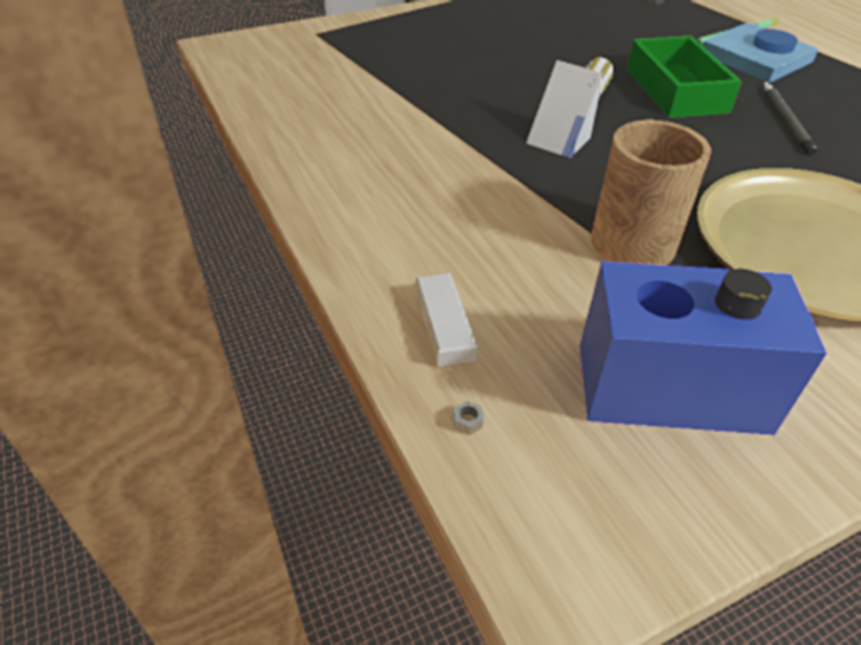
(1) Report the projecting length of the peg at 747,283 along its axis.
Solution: around 1.5 centimeters
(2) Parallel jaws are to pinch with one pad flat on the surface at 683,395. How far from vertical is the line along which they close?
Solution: around 90°
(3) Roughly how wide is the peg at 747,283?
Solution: around 2.4 centimeters
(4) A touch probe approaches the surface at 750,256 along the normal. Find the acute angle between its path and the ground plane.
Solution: around 90°
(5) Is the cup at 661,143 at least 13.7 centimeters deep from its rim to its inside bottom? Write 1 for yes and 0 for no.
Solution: 0
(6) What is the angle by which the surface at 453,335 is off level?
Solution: around 0°
